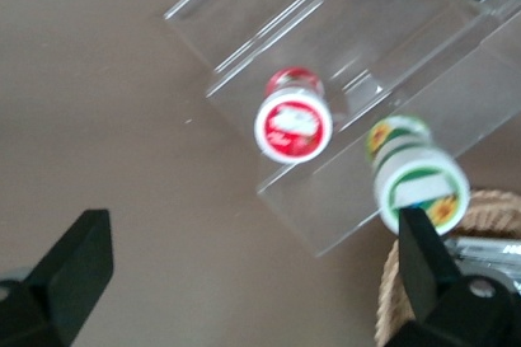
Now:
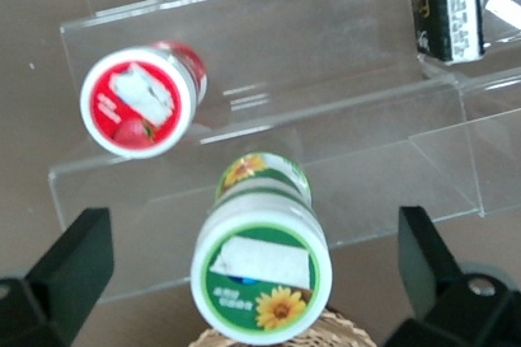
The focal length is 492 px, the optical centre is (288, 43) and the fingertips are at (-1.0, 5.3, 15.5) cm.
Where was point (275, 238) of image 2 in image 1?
[421, 174]
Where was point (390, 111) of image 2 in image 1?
[457, 51]
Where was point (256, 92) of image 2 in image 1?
[356, 73]
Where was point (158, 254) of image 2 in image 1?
[348, 207]
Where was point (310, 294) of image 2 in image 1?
[456, 195]
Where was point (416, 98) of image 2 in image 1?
[471, 35]
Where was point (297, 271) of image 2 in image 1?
[443, 186]
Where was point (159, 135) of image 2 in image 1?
[317, 139]
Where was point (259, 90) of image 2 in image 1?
[358, 71]
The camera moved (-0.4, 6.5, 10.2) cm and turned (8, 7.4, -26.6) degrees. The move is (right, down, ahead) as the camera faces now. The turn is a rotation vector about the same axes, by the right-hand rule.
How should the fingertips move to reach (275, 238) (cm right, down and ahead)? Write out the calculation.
In image 1: (421, 174)
Lens distortion: small
Without the rotation = (421, 174) rotated by (-8, -7.4, 26.6) degrees = (272, 279)
Parallax in y = 279 - 238 = 41 px
Pixels from centre = 279 - 43 = 236 px
Depth = (focal length * move down - pixels from centre * move ahead) / parallax = (492 * 6.5 - 236 * 10.2) / 41 = (3198 - 2407.2) / 41 = 790.8 / 41 = 19.3 cm
Right of the camera = (x - centre x) * depth / focal length = (275 - 288) * 19.3 / 492 = -0.5 cm
Down from the camera = (y - centre y) * depth / focal length = (238 - 43) * 19.3 / 492 = 7.6 cm
Offset = (right, down, depth) - fingertips = (-0.5, 7.6, 19.3) - (-1.0, 5.3, 15.5) = (0.5, 2.3, 3.8) cm
Between the fingers? no
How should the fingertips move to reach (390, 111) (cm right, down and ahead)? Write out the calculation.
In image 1: (457, 51)
Lens distortion: small
Without the rotation = (457, 51) rotated by (-8, -7.4, 26.6) degrees = (357, 177)
Parallax in y = 177 - 111 = 66 px
Pixels from centre = 177 - 43 = 134 px
Depth = (focal length * move down - pixels from centre * move ahead) / parallax = (492 * 6.5 - 134 * 10.2) / 66 = (3198 - 1366.8) / 66 = 1831.2 / 66 = 27.7 cm
Right of the camera = (x - centre x) * depth / focal length = (390 - 288) * 27.7 / 492 = 5.7 cm
Down from the camera = (y - centre y) * depth / focal length = (111 - 43) * 27.7 / 492 = 3.8 cm
Offset = (right, down, depth) - fingertips = (5.7, 3.8, 27.7) - (-1.0, 5.3, 15.5) = (6.7, -1.5, 12.2) cm
Between the fingers? no
